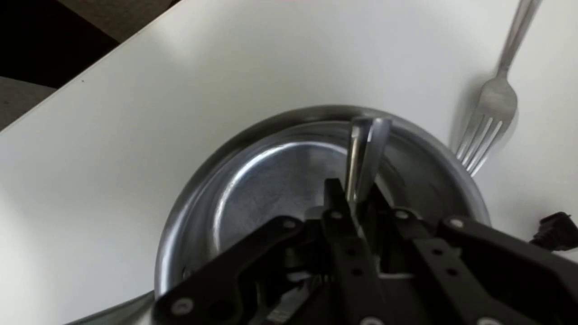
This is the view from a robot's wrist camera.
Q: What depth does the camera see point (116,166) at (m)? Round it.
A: Close to 0.22 m.
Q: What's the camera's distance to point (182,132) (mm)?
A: The depth is 218 mm.
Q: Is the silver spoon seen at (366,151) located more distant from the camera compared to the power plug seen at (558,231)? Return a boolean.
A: False
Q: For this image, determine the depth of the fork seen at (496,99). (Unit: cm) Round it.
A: The camera is 23 cm from the fork seen at (496,99).
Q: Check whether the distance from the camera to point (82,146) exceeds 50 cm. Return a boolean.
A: False
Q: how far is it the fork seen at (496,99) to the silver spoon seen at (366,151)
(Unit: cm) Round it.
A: I get 14 cm.
